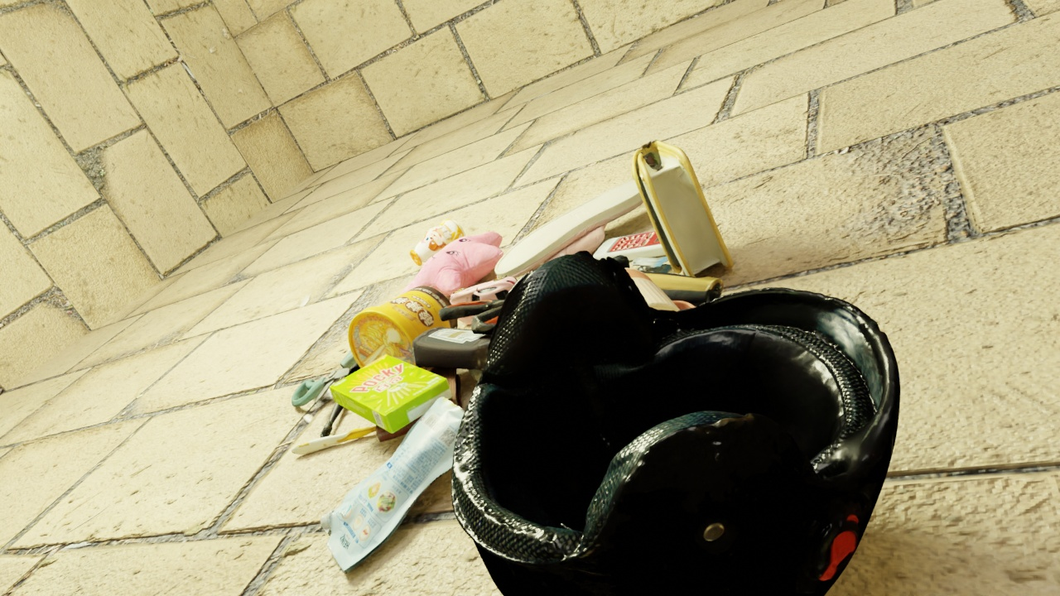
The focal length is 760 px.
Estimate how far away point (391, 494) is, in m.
0.757
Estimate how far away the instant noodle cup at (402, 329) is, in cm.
104.8
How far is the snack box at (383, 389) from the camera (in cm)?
89.9
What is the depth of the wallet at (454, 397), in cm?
91.7
